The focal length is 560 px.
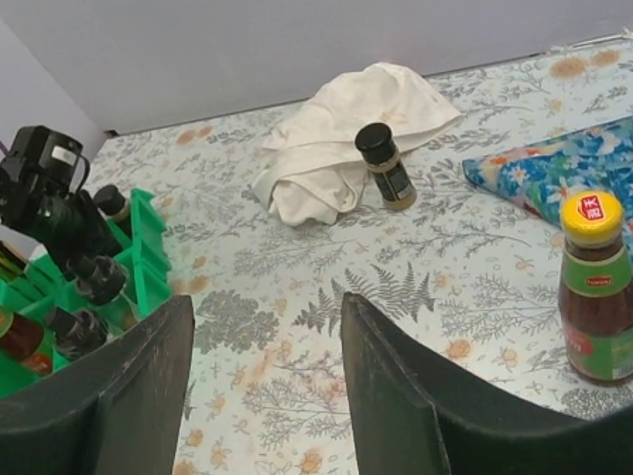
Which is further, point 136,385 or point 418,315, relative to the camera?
point 418,315

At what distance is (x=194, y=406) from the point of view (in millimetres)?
603

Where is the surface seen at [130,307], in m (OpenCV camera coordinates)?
(-0.224, 0.084, 0.651)

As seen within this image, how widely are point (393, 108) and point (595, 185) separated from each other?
270 mm

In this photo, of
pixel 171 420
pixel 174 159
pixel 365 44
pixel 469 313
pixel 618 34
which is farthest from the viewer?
pixel 174 159

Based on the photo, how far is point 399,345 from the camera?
0.347 feet

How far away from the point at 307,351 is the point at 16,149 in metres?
0.393

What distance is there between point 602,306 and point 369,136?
0.993 feet

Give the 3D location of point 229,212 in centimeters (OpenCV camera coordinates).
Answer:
(-12.6, -3.6, 79.1)

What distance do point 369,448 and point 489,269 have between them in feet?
1.589

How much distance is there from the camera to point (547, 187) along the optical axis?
561mm

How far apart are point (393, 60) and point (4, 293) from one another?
659mm

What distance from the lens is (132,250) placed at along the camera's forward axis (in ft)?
2.242

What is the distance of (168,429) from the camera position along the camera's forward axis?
0.113 meters

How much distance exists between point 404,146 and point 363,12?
0.218 metres

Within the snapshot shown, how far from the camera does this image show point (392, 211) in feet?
2.193

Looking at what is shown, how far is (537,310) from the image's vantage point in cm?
52.0

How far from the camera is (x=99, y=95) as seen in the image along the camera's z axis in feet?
3.471

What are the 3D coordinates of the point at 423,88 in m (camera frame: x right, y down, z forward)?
(0.140, -0.198, 0.750)

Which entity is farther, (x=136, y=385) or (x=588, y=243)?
(x=588, y=243)

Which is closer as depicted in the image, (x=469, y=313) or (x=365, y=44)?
(x=469, y=313)

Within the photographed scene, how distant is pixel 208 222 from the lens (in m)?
0.797

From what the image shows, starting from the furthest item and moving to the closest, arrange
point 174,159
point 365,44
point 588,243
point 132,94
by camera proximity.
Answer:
point 132,94
point 174,159
point 365,44
point 588,243
